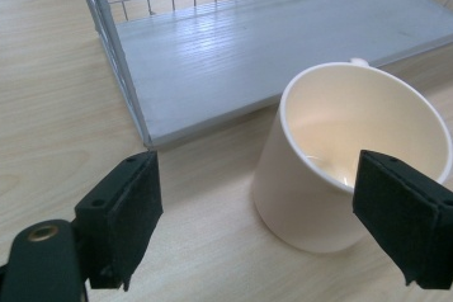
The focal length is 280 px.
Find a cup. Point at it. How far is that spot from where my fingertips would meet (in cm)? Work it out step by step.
Where the fingertips would meet: pixel (253, 168), depth: about 11.4 cm
Cup: pixel (352, 109), depth: about 17.5 cm
Ahead = object depth - fingertip depth = 17.5 - 11.4 = 6.1 cm
Right of the fingertips: about 6.8 cm
Down from the fingertips: about -3.3 cm
Straight-line distance = sqrt(ahead^2 + right^2 + down^2) = sqrt(6.1^2 + 6.8^2 + (-3.3)^2) = 9.7 cm
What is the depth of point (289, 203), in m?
0.143
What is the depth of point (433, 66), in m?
0.302
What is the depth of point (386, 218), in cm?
8.1
